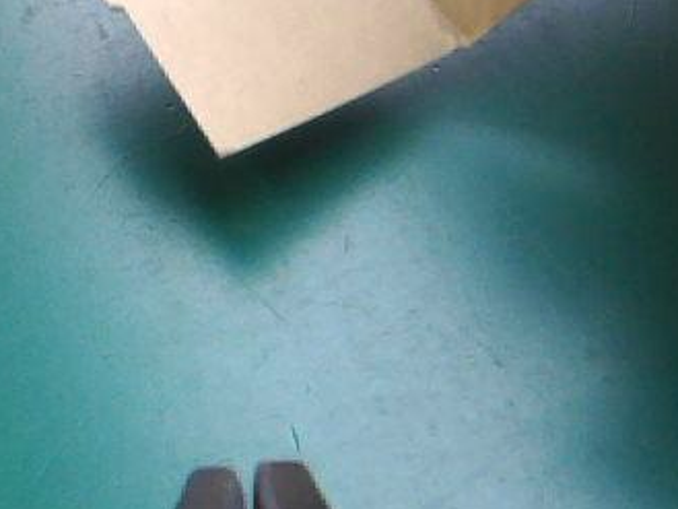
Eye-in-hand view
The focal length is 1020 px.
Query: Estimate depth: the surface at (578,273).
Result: approx. 321 mm
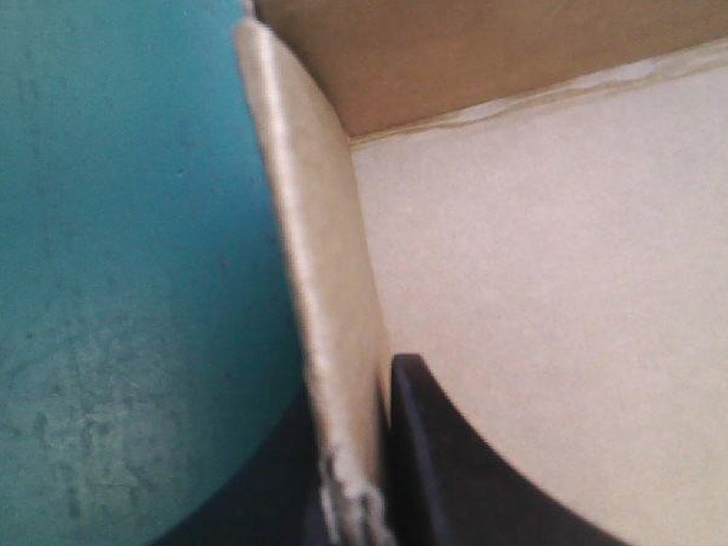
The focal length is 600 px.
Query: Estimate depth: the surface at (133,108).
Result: approx. 178 mm
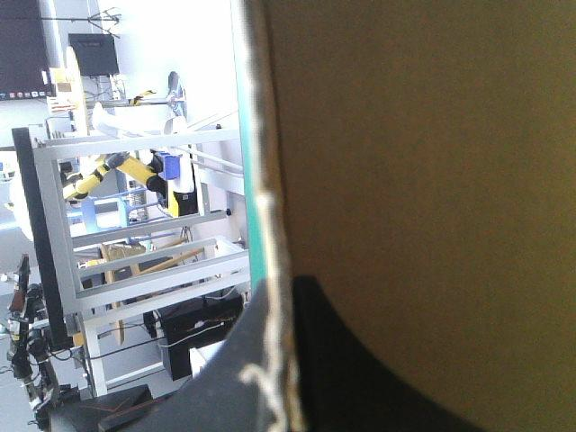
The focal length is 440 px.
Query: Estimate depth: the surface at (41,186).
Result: approx. 1792 mm
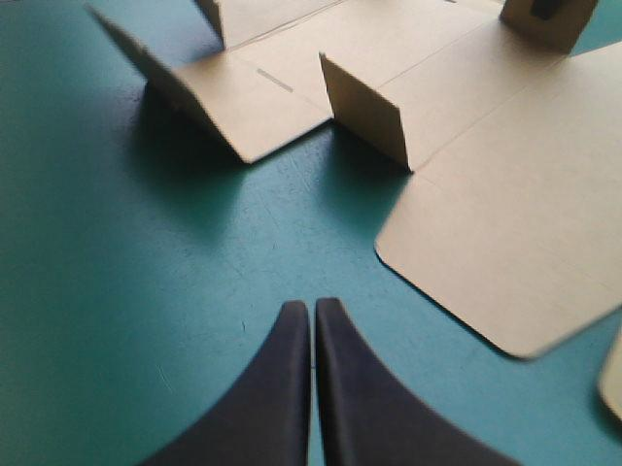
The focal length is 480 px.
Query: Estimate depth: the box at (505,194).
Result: approx. 409 mm
